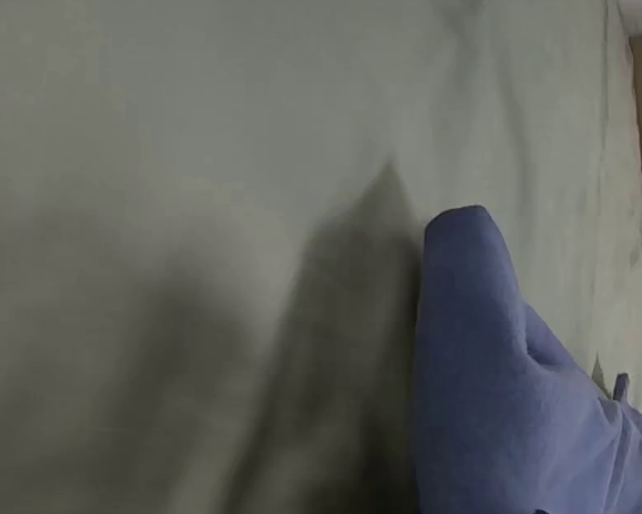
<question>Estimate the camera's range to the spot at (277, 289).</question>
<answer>0.098 m from the camera.</answer>
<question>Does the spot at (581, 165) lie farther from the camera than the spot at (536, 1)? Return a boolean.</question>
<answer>True</answer>
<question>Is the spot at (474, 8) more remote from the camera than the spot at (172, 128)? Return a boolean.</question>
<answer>True</answer>
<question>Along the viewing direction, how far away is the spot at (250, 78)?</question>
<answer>I'd estimate 0.097 m.</answer>
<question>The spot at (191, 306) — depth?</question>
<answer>Around 0.084 m.</answer>
